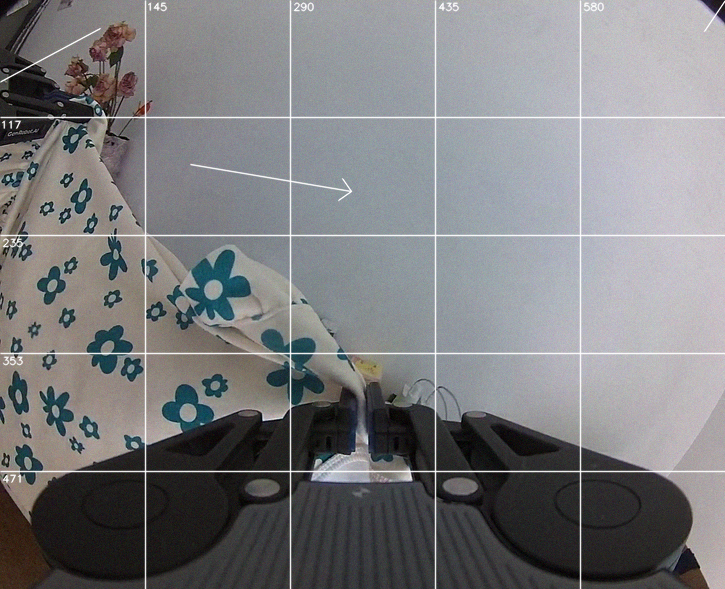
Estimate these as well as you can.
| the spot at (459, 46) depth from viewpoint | 57.1 centimeters |
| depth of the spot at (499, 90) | 57.7 centimeters |
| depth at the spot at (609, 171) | 55.5 centimeters |
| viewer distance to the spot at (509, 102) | 57.8 centimeters |
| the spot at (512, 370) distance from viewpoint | 67.5 centimeters |
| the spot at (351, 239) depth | 69.9 centimeters |
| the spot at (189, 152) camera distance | 73.7 centimeters |
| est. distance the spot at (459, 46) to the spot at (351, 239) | 51.9 centimeters |
